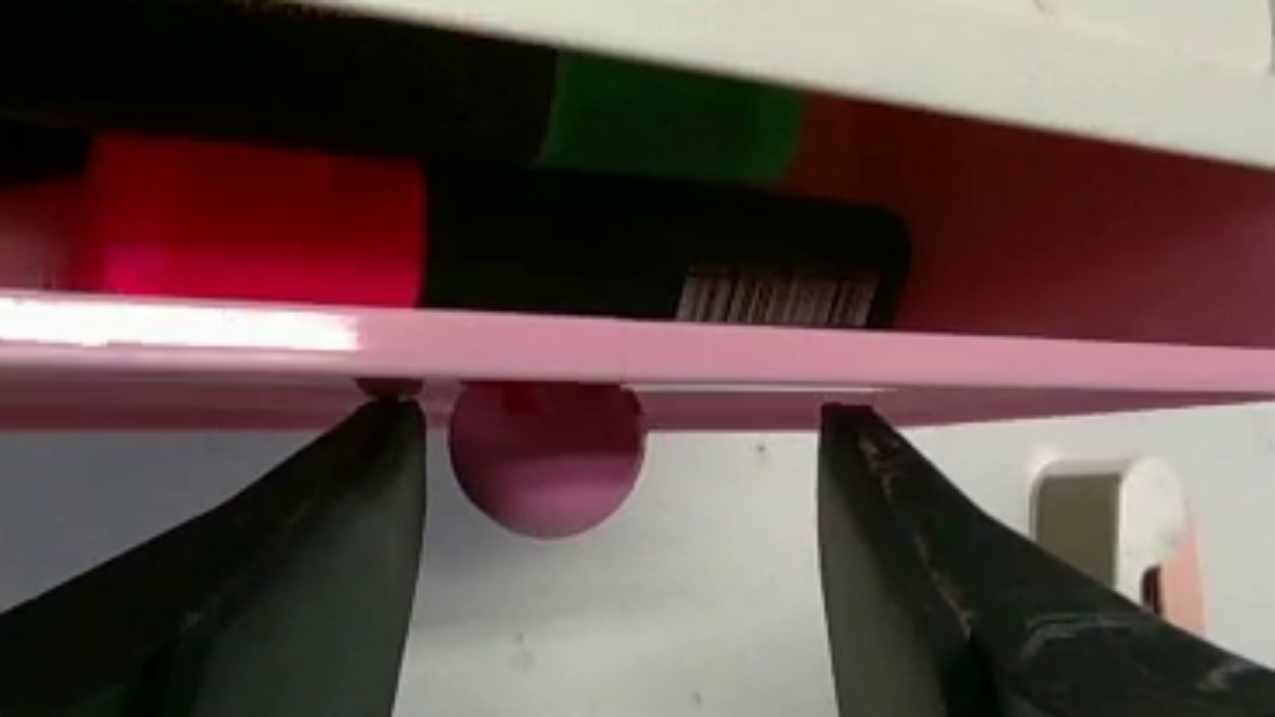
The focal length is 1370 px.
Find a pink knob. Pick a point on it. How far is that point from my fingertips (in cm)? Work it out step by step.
Where the fingertips would meet: pixel (614, 433), depth ≈ 14.9 cm
Pink knob: pixel (545, 455), depth ≈ 13.1 cm
Forward = object depth - fingertip depth = 13.1 - 14.9 = -1.8 cm
Right of the fingertips ≈ -0.6 cm
Down from the fingertips ≈ 0.0 cm
Straight-line distance = √(forward² + right² + down²) = √((-1.8)² + (-0.6)² + 0.0²) = 1.9 cm
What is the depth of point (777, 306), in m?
0.18
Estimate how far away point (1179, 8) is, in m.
0.14
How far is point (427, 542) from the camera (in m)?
0.25
